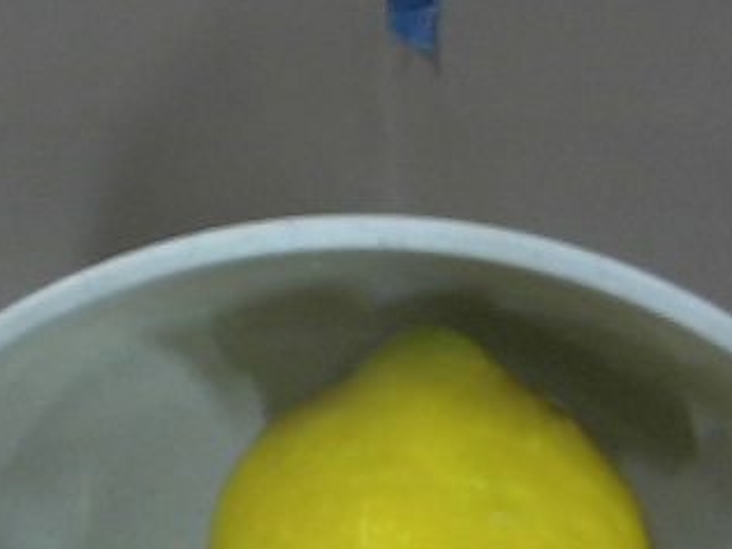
1. In this picture, how far from the camera is the spot at 489,195, in centimeters?
18.2
2. What is the depth value of the spot at 299,450, in centimeters?
14.3
3. Of the spot at 38,107 and the spot at 304,531, which has the smaller depth?
spot at 304,531
